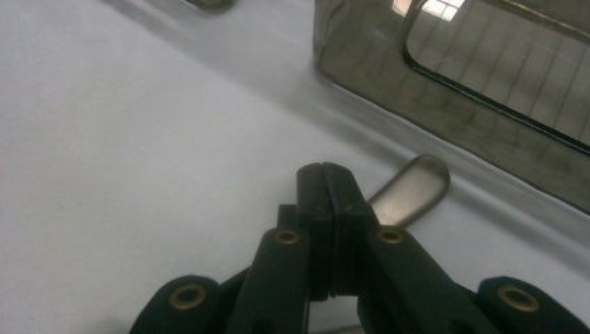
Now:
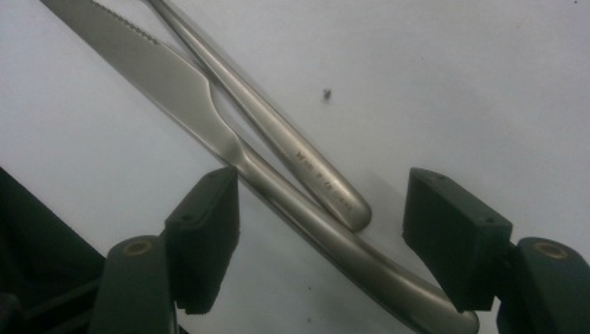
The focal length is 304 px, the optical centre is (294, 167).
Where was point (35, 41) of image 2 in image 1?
out of view
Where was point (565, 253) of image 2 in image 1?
on the gripper
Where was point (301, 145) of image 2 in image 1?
out of view
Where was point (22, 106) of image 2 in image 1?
out of view
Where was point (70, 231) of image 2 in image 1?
out of view
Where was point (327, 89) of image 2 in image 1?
out of view
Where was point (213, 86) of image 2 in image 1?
out of view
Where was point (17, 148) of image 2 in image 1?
out of view
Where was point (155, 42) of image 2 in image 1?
out of view
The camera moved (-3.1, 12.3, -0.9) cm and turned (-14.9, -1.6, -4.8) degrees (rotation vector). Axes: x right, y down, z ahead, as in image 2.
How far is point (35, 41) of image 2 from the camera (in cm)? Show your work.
Same point in image 1: out of view, so can't triangulate
Depth by eye ~ 12.7 cm
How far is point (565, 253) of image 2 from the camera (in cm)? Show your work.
Same point in image 1: it moves with the camera, so can't triangulate
Depth by eye ~ 6.1 cm
